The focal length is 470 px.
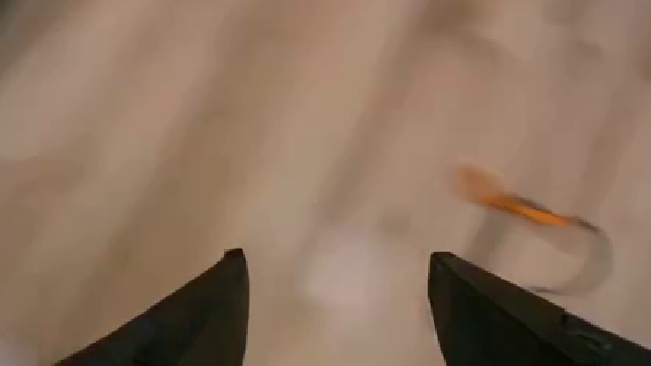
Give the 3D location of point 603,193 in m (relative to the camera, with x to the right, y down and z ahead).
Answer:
(0.202, 0.008, 0.354)

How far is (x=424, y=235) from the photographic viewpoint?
12.46 inches

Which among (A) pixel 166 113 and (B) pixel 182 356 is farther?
(A) pixel 166 113

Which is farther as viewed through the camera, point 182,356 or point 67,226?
point 67,226

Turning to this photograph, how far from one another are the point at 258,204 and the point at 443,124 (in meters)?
0.139

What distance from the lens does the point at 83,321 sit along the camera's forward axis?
261 millimetres

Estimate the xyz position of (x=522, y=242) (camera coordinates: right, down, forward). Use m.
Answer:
(0.135, 0.041, 0.332)

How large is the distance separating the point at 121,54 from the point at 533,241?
300 millimetres

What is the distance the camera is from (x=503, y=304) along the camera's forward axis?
0.260 feet

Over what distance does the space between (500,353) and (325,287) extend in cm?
22.5

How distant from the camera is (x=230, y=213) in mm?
289

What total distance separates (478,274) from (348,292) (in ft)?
0.695

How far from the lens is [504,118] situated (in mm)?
343

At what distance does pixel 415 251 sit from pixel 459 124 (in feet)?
0.309

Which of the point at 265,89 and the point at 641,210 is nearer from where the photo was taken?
the point at 265,89

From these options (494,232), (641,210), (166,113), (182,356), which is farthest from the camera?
(641,210)

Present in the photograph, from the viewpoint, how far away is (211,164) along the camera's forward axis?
0.291 meters

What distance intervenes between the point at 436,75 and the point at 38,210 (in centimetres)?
27.0

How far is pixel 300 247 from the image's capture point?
0.296m

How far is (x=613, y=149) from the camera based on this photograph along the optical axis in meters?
0.361

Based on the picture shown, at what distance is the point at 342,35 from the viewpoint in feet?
1.062

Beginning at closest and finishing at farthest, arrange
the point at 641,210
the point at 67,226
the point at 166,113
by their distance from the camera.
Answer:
the point at 67,226 → the point at 166,113 → the point at 641,210

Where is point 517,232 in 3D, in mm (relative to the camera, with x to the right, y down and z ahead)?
(132, 34, 333)
